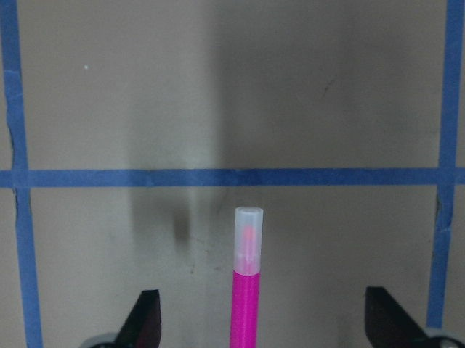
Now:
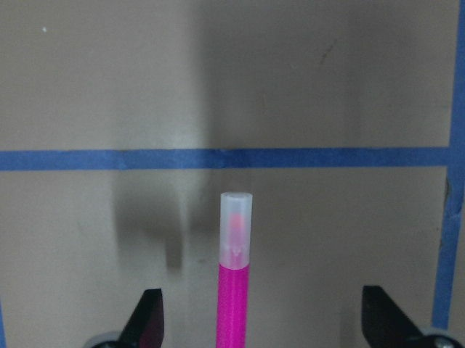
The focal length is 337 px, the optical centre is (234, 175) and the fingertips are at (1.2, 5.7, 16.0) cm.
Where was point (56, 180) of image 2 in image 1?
[91, 195]
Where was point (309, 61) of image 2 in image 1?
[312, 93]
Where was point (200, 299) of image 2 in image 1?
[216, 302]
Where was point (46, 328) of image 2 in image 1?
[79, 327]
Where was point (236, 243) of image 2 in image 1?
[249, 252]
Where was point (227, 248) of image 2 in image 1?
[241, 256]
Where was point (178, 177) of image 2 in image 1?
[198, 194]
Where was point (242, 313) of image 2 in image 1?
[253, 316]
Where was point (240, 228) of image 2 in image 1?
[252, 238]
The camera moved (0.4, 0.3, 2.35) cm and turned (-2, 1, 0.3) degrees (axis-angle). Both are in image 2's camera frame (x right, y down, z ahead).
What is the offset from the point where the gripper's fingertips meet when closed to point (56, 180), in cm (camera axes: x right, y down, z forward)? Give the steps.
Match in image 1: (91, 195)
Lens distortion: small
With the camera's turn undone = (91, 195) rotated by (2, -1, -0.3) degrees = (84, 184)
Shift in x = 84 - 56 = 28 px
Pixels from centre = 84 - 234 = -150 px
Depth = (focal length * move right - pixels from centre * move ahead) / shift = (337 * 0.4 - (-150) * 2.35) / 28 = (134.8 - (-352.5)) / 28 = 487.3 / 28 = 17.4 cm
Right of the camera = (x - centre x) * depth / focal length = (56 - 234) * 17.4 / 337 = -9.2 cm
Down from the camera = (y - centre y) * depth / focal length = (180 - 175) * 17.4 / 337 = 0.3 cm
From the fingertips = (right, down, depth) - fingertips = (-9.2, 0.3, 17.4) - (1.2, 5.7, 16.0) = (-10.4, -5.4, 1.4) cm
Between the fingers? no
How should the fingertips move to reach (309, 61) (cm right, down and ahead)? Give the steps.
Match in image 1: (312, 93)
Lens distortion: small
With the camera's turn undone = (312, 93) rotated by (2, -1, -0.3) degrees = (306, 80)
Shift in y = 80 - 61 = 19 px
Pixels from centre = 80 - 175 = -95 px
Depth = (focal length * move down - pixels from centre * move ahead) / shift = (337 * 0.3 - (-95) * 2.35) / 19 = (101.1 - (-223.25)) / 19 = 324.35 / 19 = 17.1 cm
Right of the camera = (x - centre x) * depth / focal length = (309 - 234) * 17.1 / 337 = 3.8 cm
Down from the camera = (y - centre y) * depth / focal length = (61 - 175) * 17.1 / 337 = -5.8 cm
From the fingertips = (right, down, depth) - fingertips = (3.8, -5.8, 17.1) - (1.2, 5.7, 16.0) = (2.6, -11.5, 1.1) cm
Between the fingers? no
